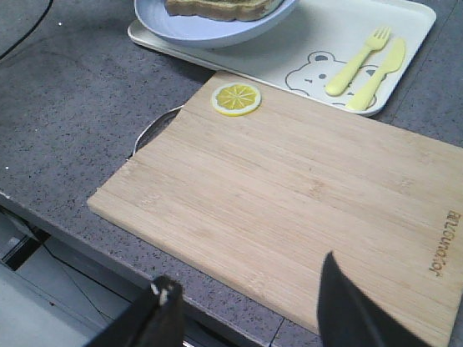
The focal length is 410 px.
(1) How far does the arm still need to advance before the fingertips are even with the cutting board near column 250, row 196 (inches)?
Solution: 10.4 inches
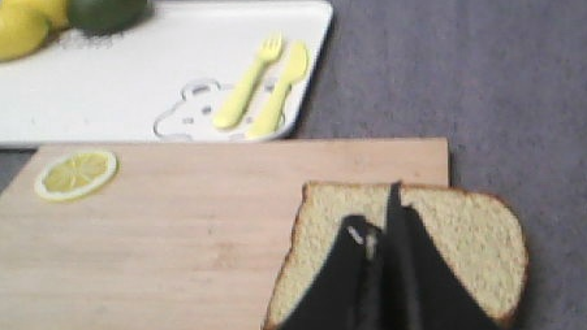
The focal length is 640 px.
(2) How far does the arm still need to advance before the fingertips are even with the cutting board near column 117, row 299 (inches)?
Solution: 8.6 inches
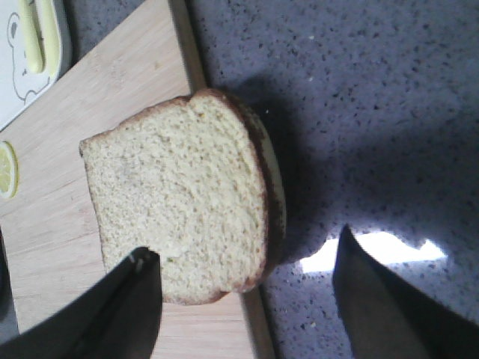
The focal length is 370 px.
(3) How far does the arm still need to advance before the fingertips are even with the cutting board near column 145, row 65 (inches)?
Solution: 5.8 inches
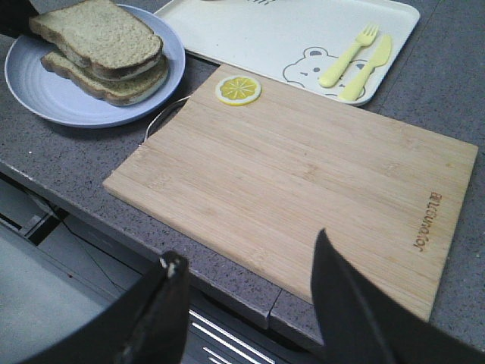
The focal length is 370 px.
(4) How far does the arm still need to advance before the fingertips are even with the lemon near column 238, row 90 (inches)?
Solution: 15.1 inches
